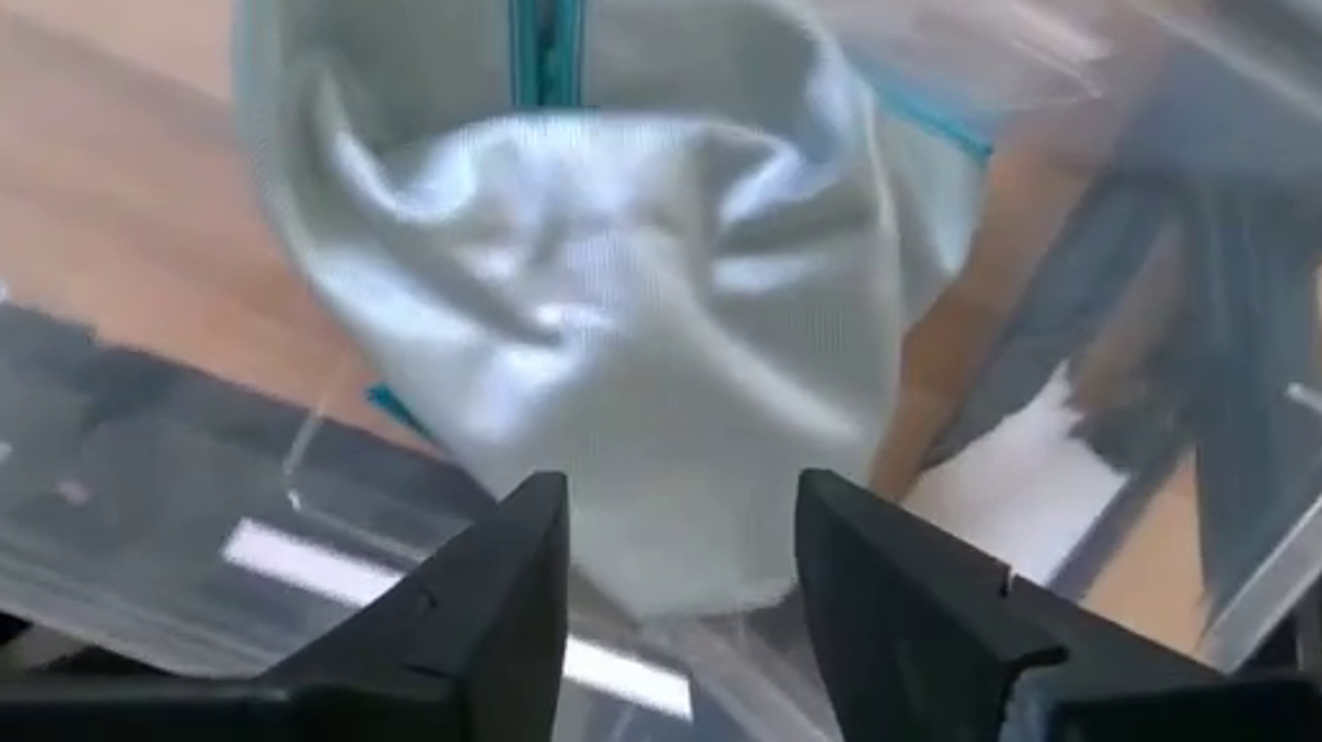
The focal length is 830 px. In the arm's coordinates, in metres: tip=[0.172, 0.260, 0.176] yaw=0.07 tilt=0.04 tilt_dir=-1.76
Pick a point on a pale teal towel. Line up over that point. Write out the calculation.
Pale teal towel: pixel (573, 286)
Spot straight below the gripper: (669, 298)
Error right in the image ≈ -0.022 m
Error up in the image ≈ 0.003 m
Image right, in the arm's axes = (cos(yaw), sin(yaw)) = (cos(0.07), sin(0.07)) = (0.998, 0.070)
Image up, in the arm's axes = (-sin(yaw), cos(yaw)) = (-0.070, 0.998)
Move = error right × image right + error up × image up = -0.022 × (0.998, 0.070) + 0.003 × (-0.070, 0.998) = (-0.022, 0.001) m
New position = tip + move = (0.172, 0.260) + (-0.022, 0.001) = (0.150, 0.261) m
Length of the move = √((-0.022)² + 0.001²) = 0.022 m
Already lined up (within 0.02 m)? 0.022 ≥ 0.02, so no
